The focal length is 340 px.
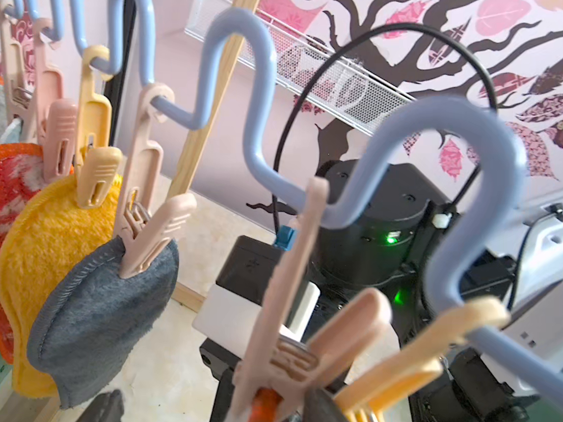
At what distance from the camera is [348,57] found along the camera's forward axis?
67.2cm

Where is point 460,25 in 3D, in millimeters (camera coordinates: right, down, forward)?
(279, -281, 635)

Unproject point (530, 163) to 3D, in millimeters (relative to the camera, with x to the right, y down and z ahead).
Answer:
(435, -80, 734)

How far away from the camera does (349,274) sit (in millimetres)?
236

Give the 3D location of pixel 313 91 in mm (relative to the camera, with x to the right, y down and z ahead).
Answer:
(54, -213, 687)

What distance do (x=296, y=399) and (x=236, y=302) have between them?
0.056 meters

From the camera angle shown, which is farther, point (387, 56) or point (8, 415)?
point (387, 56)

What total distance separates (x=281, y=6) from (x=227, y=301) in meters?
0.626

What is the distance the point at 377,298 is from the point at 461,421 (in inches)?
22.62

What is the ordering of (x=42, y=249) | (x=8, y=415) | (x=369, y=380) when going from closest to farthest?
(x=369, y=380), (x=42, y=249), (x=8, y=415)

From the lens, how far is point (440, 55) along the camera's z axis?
0.659 metres

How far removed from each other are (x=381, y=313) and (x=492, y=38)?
690 mm

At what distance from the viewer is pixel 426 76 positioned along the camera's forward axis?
677 millimetres

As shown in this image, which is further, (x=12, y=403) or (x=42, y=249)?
(x=12, y=403)

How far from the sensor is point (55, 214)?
147mm

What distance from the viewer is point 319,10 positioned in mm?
640

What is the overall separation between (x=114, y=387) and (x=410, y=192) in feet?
1.228

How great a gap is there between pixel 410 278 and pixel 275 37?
543mm

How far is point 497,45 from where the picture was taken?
0.646 meters

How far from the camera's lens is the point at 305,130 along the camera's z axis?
2.443 ft

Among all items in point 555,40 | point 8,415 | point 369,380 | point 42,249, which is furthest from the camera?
point 555,40

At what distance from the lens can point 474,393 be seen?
532 millimetres

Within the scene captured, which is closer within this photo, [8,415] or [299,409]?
[299,409]
